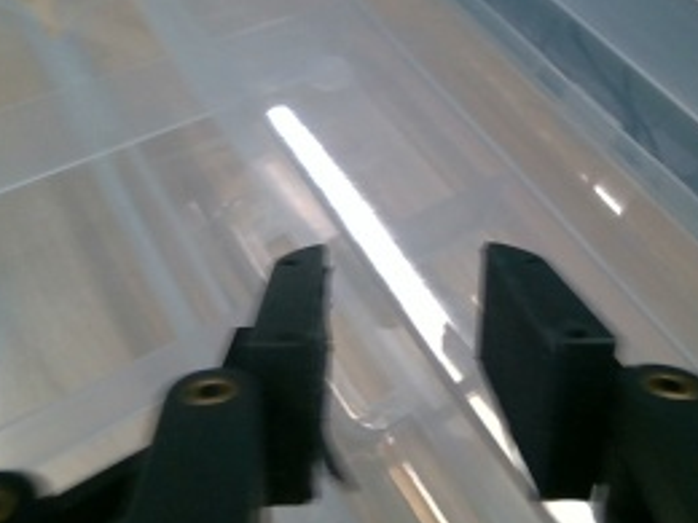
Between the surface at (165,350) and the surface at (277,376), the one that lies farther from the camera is the surface at (165,350).
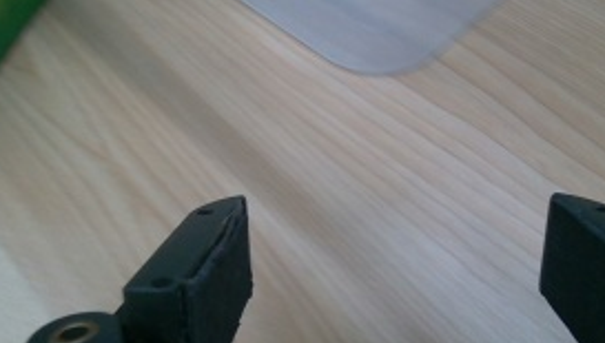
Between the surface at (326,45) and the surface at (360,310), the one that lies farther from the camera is the surface at (326,45).
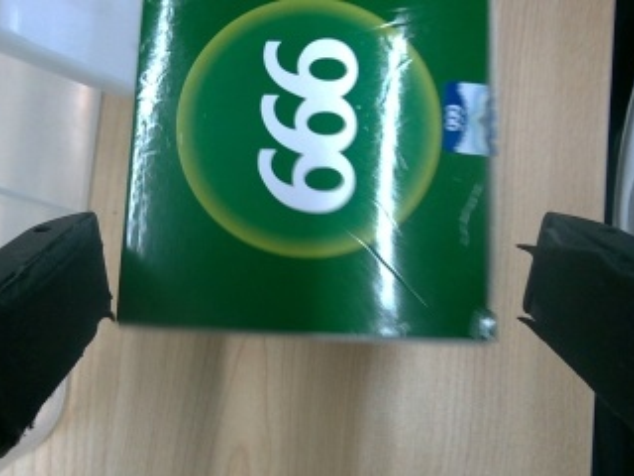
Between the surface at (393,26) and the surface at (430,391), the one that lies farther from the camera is the surface at (430,391).
